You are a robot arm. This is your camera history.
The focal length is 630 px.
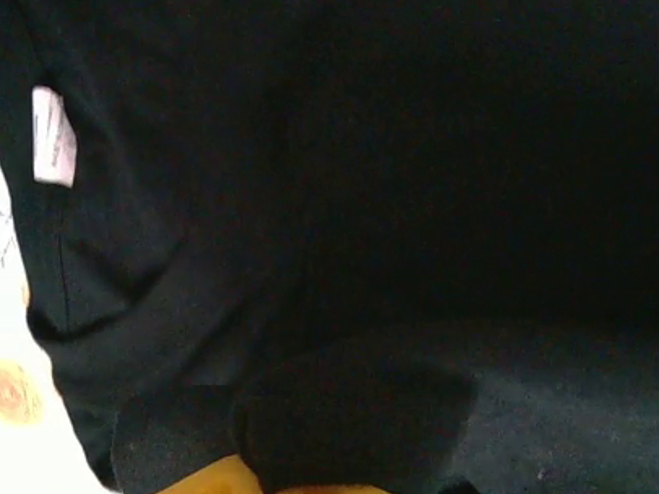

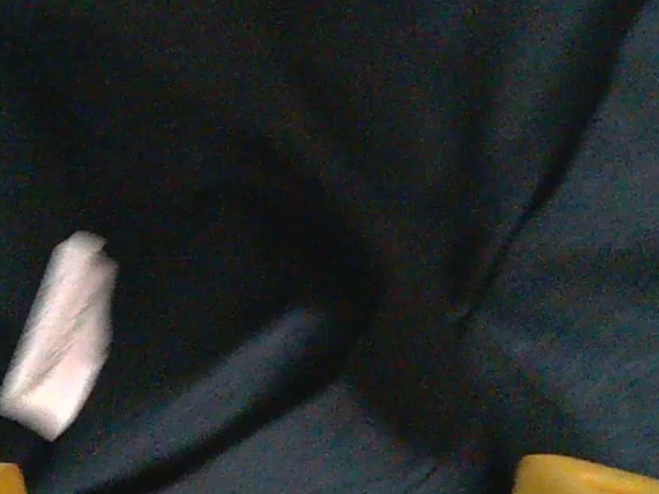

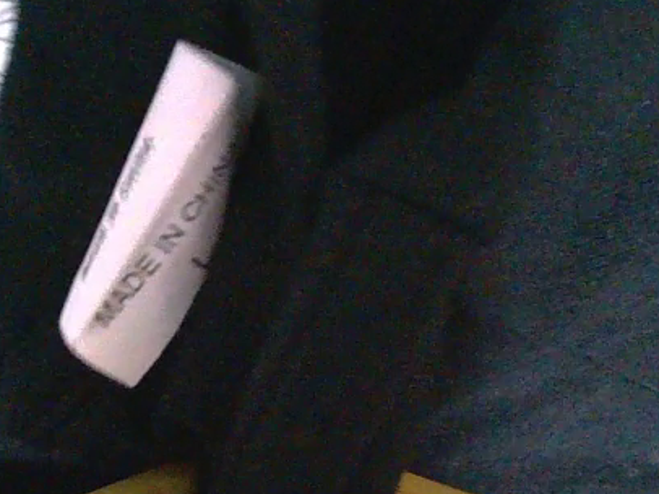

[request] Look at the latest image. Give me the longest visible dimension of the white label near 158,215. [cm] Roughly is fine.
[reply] 4 cm, roughly.
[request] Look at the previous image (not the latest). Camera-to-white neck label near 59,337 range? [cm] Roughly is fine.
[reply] The depth is 13 cm.
